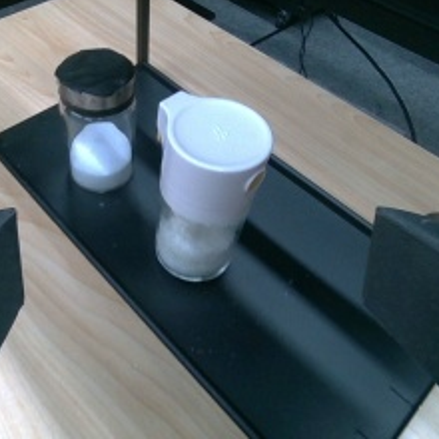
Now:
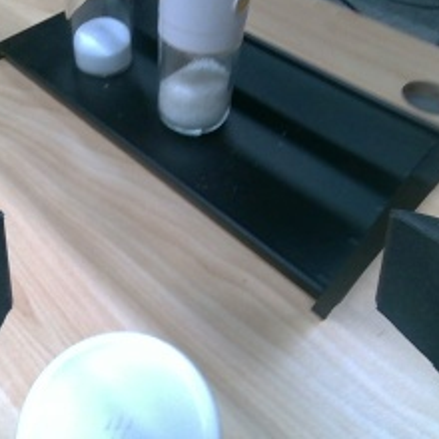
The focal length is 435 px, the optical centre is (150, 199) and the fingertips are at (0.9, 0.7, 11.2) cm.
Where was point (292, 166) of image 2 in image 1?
[296, 327]
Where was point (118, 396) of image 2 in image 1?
out of view
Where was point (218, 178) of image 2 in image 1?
[215, 340]
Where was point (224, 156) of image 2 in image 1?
[224, 309]
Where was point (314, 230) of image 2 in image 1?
[318, 419]
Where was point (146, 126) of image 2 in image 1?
[141, 262]
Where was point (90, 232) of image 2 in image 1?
[71, 395]
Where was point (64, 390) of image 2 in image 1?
out of view
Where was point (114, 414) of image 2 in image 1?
out of view
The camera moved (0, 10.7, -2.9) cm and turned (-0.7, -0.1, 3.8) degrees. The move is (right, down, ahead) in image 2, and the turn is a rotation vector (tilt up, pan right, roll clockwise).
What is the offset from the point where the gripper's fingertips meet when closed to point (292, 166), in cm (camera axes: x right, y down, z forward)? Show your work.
In image 1: (296, 327)
Lens distortion: small
With the camera's turn undone = (296, 327) rotated by (0.7, 0.1, -3.8) degrees = (304, 311)
Parallax in y = 311 - 166 = 145 px
Pixels from centre = 311 - 199 = 112 px
Depth = (focal length * move down - pixels from centre * move ahead) / parallax = (435 * 10.7 - 112 * (-2.9)) / 145 = (4654.5 - (-324.8)) / 145 = 4979.3 / 145 = 34.3 cm
Right of the camera = (x - centre x) * depth / focal length = (292 - 150) * 34.3 / 435 = 11.2 cm
Down from the camera = (y - centre y) * depth / focal length = (166 - 199) * 34.3 / 435 = -2.6 cm
Offset = (right, down, depth) - fingertips = (11.2, -2.6, 34.3) - (0.9, 0.7, 11.2) = (10.3, -3.3, 23.1) cm
Would closing now pinch that exact spot? no
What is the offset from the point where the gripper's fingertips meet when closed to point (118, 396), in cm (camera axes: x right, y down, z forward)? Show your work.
In image 1: out of view, so can't triangulate
Depth ≈ 13.1 cm
Right of the camera = (x - centre x) * depth / focal length = (118 - 150) * 13.1 / 435 = -1.0 cm
Down from the camera = (y - centre y) * depth / focal length = (396 - 199) * 13.1 / 435 = 5.9 cm
Offset = (right, down, depth) - fingertips = (-1.0, 5.9, 13.1) - (0.9, 0.7, 11.2) = (-1.9, 5.2, 1.9) cm
Would closing now pinch that exact spot? no
